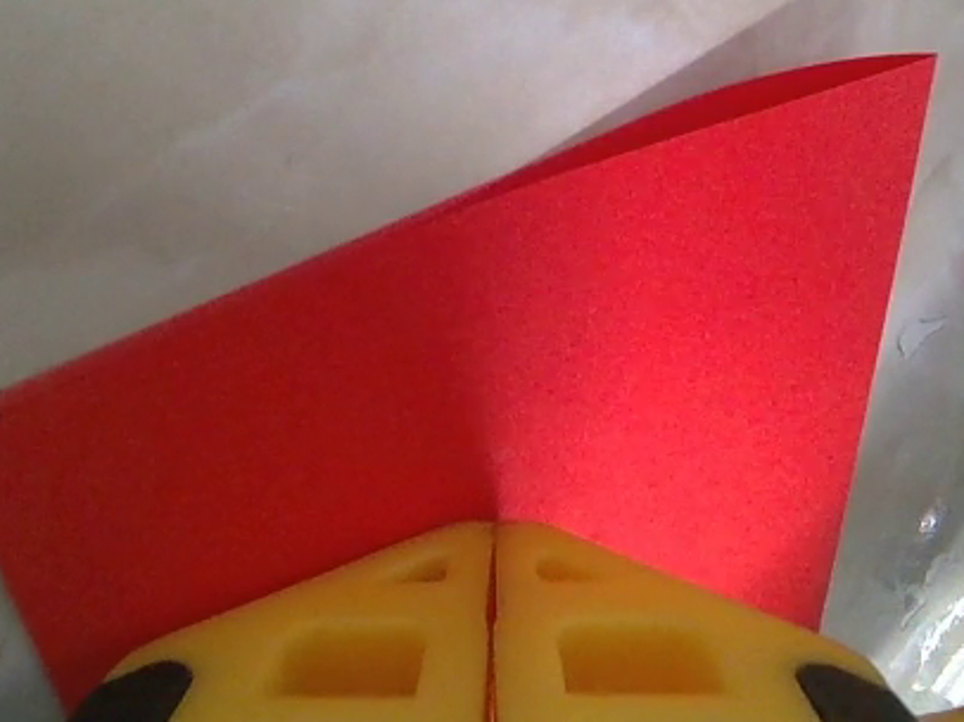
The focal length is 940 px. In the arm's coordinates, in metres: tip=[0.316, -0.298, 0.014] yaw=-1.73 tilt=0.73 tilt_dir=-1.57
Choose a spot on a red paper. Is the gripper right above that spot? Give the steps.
Red paper: pixel (616, 347)
Where the gripper would land: (484, 564)
Gap right in the picture ≈ 0.015 m
Gap up in the picture ≈ 0.021 m
Picture right, in the arm's axes = (cos(yaw), sin(yaw)) = (cos(-1.73), sin(-1.73)) = (-0.159, -0.987)
Picture up, in the arm's axes = (-sin(yaw), cos(yaw)) = (0.987, -0.159)
Move = gap right · picture right + gap up · picture up = 0.015 · (-0.159, -0.987) + 0.021 · (0.987, -0.159) = (0.018, -0.018) m
Target = tip + move = (0.316, -0.298) + (0.018, -0.018) = (0.334, -0.316) m
Distance to move = √(0.018² + (-0.018)²) = 0.025 m
Lined up (within 0.02 m)? 0.025 ≥ 0.02, so no
